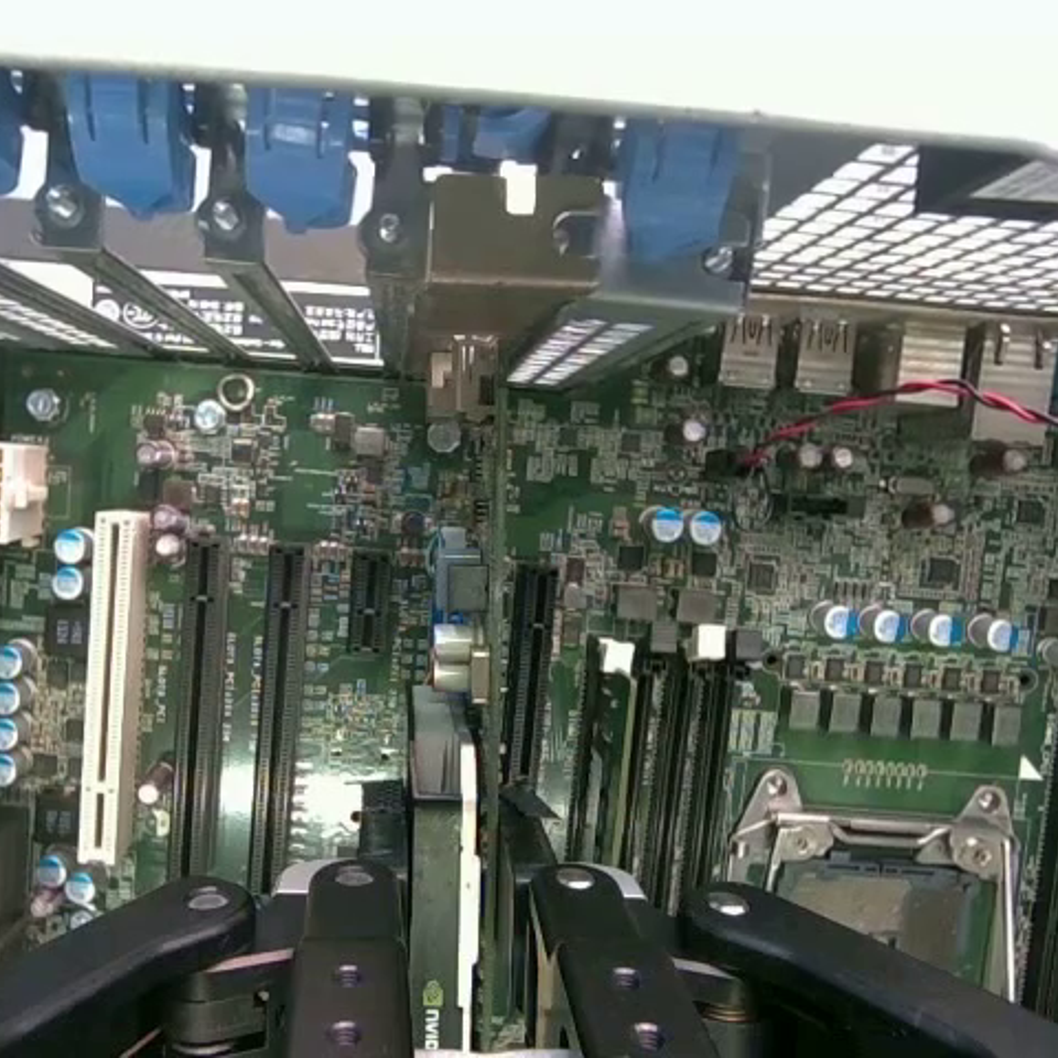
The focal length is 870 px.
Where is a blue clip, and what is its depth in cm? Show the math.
Location: (124, 122)
Edge pixels: (72, 150), (188, 133)
Size in the image = sqrt((188 - 72)^2 + (150 - 133)^2) = 117 px
Real size ≈ 1.2 cm
Depth = focal length * real size / size in the image = 870 * 1.2 / 117 = 8.9 cm
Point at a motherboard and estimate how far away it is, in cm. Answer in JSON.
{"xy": [344, 474], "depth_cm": 21.7}
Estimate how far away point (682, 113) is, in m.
0.067
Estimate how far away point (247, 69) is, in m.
0.066
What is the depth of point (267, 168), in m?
0.095
